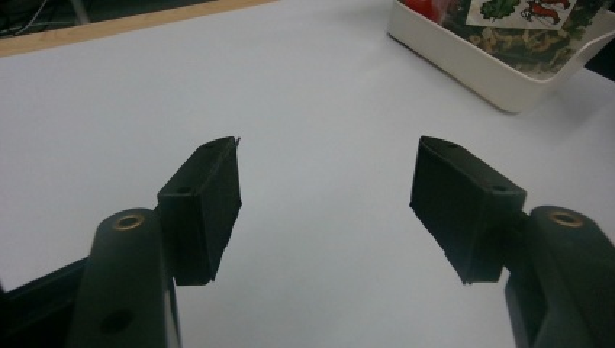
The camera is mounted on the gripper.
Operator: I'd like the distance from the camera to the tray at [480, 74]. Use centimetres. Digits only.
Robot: 36.0
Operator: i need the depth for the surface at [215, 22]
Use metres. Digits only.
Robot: 0.411
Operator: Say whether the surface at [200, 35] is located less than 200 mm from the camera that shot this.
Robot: no
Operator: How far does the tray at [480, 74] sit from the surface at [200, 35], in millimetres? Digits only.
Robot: 336
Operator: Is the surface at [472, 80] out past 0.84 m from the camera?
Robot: no
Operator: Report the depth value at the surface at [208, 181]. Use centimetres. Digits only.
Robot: 7.8
